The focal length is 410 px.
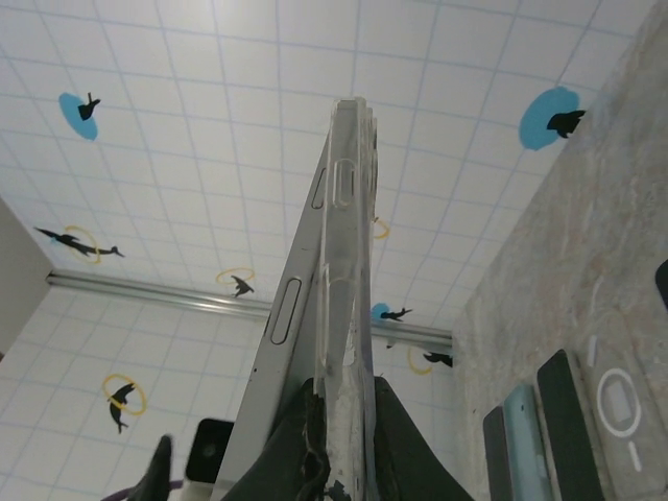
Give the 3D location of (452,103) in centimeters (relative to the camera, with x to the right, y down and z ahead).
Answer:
(14.3, -18.4, 50.9)

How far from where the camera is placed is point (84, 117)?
1.993ft

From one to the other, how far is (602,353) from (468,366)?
40.0 cm

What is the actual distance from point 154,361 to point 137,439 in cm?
15.8

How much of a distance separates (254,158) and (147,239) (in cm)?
34.7

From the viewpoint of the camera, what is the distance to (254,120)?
0.570 m

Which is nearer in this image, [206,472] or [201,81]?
[206,472]

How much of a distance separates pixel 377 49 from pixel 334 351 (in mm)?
460

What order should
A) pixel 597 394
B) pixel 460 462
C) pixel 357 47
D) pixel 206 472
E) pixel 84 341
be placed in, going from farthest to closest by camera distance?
pixel 84 341 → pixel 460 462 → pixel 357 47 → pixel 597 394 → pixel 206 472

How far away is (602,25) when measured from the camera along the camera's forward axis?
1.362 ft

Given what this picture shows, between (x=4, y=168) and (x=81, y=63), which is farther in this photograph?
(x=4, y=168)

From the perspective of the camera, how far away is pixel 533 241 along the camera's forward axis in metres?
0.554

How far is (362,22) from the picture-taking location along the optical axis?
0.450 meters

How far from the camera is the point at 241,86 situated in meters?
0.532

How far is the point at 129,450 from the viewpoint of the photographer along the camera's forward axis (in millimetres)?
770

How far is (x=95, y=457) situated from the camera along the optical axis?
2.486 feet

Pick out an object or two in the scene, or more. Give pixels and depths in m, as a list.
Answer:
- phone case (353,260): 0.101 m

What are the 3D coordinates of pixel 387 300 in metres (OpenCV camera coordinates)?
(0.107, 0.105, 0.878)
